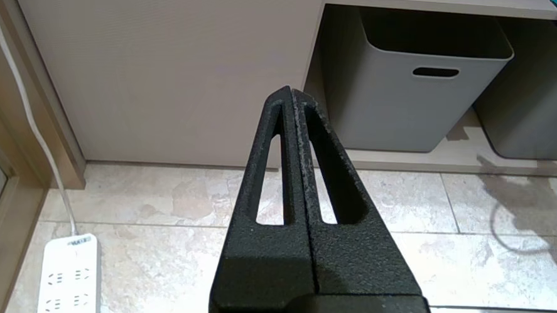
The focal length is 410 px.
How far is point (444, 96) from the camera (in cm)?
75.5
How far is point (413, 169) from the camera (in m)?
0.93
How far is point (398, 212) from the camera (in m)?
0.87
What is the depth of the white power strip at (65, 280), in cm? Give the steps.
Actual span ≈ 10.2 cm
Endpoints: (40, 280), (99, 282)
Apparent span = √((99 - 40)² + (282 - 280)²) = 59 px
Depth = focal length × actual span / apparent span = 410 × 10.2 / 59 = 70.9 cm
